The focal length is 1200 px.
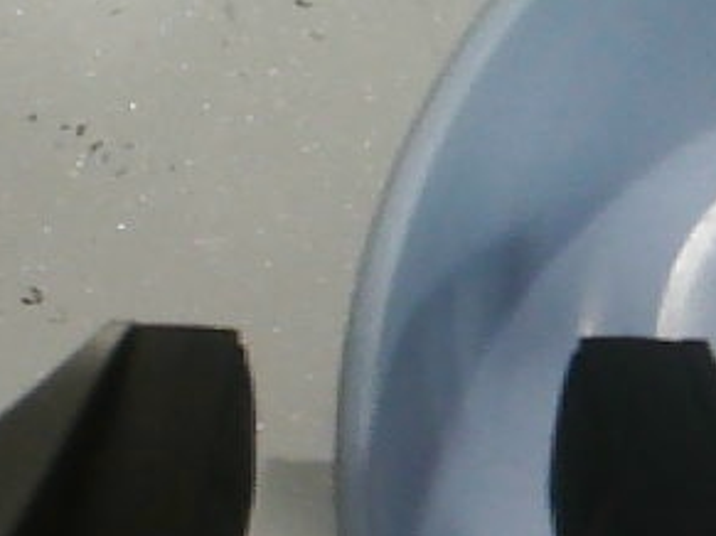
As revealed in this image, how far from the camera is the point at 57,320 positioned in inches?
6.56

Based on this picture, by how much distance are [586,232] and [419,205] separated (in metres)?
0.05

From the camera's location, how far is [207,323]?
0.543 ft

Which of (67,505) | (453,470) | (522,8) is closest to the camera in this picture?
(67,505)

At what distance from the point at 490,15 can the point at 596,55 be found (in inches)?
0.97

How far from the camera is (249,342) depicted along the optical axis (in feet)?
0.55

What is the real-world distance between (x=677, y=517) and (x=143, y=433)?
0.04 m

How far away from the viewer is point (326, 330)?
0.17 metres

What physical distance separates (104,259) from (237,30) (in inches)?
1.41

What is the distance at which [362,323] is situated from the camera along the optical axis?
0.365 feet

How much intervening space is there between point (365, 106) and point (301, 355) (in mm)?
35

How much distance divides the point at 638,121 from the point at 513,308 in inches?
1.10

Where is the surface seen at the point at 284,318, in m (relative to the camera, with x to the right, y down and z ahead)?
(-0.010, 0.007, 0.166)

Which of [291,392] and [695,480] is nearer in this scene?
[695,480]

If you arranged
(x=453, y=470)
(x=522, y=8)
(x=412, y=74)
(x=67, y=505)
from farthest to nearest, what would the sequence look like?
(x=412, y=74), (x=453, y=470), (x=522, y=8), (x=67, y=505)

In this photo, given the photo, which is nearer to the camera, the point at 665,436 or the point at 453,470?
the point at 665,436

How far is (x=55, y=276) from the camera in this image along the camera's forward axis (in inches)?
6.54

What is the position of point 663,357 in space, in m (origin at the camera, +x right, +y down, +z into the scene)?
(0.028, 0.008, 0.109)

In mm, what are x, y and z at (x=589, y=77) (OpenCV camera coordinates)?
(26, -22, 135)

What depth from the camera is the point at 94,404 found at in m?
0.10

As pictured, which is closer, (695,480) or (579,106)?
(695,480)

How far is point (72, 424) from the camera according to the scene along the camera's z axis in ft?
0.32

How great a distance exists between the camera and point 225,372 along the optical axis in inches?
4.21
